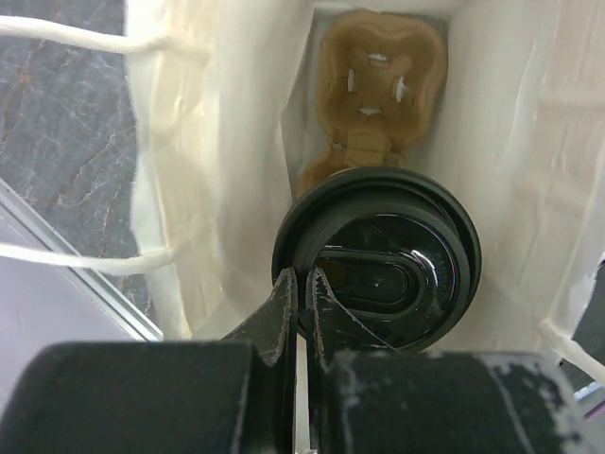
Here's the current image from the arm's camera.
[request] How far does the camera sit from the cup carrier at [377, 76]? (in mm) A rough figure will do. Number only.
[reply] 337
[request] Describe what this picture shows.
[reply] A black gripper reaches into an open white plastic bag holding a cup with a glossy black lid and a brown moulded cup carrier.
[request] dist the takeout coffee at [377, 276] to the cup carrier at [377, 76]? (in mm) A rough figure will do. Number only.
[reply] 248
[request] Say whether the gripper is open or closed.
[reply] Almost fully closed
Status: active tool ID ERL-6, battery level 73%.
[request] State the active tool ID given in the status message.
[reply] The active tool ID is ERL-6.
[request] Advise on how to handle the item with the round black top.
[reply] Keep it upright, grip gently
